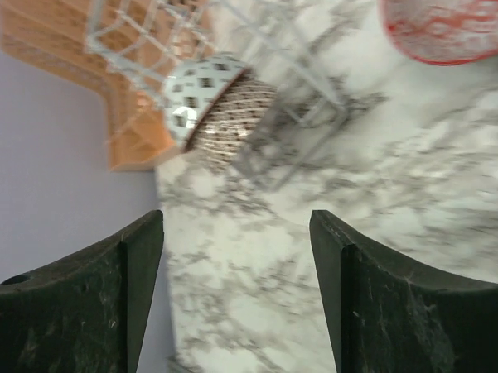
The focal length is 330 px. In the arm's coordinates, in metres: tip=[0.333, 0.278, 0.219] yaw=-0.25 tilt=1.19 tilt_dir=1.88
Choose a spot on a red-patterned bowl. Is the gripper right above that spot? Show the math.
Red-patterned bowl: at (446, 21)
Where the gripper would land: (432, 199)
Gap right in the picture ≈ 0.022 m
Gap up in the picture ≈ 0.140 m
Picture right, in the arm's axes = (cos(yaw), sin(yaw)) = (cos(-0.25), sin(-0.25)) = (0.969, -0.247)
Picture up, in the arm's axes = (-sin(yaw), cos(yaw)) = (0.247, 0.969)
Move = gap right × picture right + gap up × picture up = 0.022 × (0.969, -0.247) + 0.140 × (0.247, 0.969) = (0.056, 0.130) m
Target = tip + move = (0.333, 0.278) + (0.056, 0.130) = (0.389, 0.408) m
Distance to move = √(0.056² + 0.130²) = 0.142 m
Lined up (within 0.02 m)? 0.142 ≥ 0.02, so no
